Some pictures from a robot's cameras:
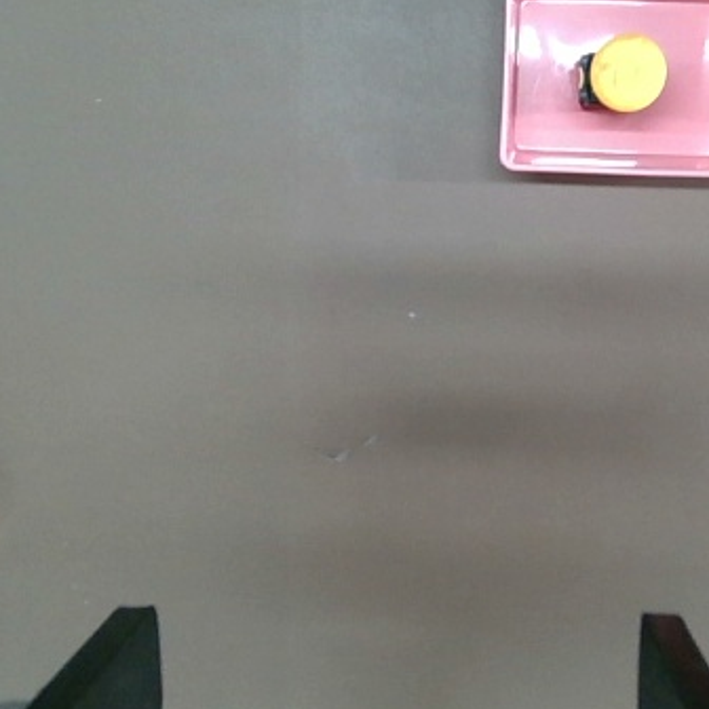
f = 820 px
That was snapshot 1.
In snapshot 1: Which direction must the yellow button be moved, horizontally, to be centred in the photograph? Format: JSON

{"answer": "left"}

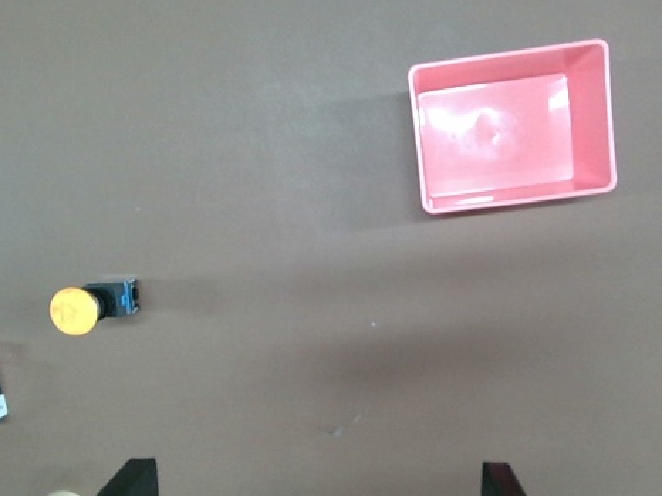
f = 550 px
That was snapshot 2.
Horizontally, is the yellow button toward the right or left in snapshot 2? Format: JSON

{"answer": "left"}

